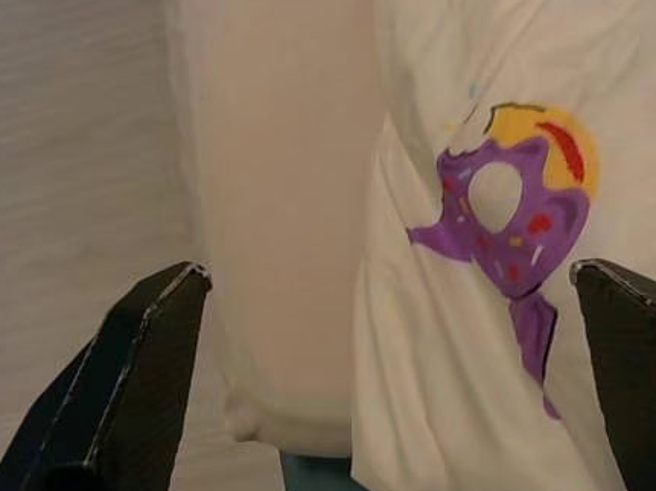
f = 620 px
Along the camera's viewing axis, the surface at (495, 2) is 0.291 metres out.
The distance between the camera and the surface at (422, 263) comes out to 0.333 metres.
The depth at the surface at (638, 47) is 0.235 metres.
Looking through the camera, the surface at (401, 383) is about 0.334 metres away.
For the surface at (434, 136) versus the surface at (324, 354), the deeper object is the surface at (324, 354).
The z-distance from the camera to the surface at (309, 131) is 0.435 metres.
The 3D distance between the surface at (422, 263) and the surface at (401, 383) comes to 0.065 metres.
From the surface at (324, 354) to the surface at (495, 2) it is 0.238 metres.
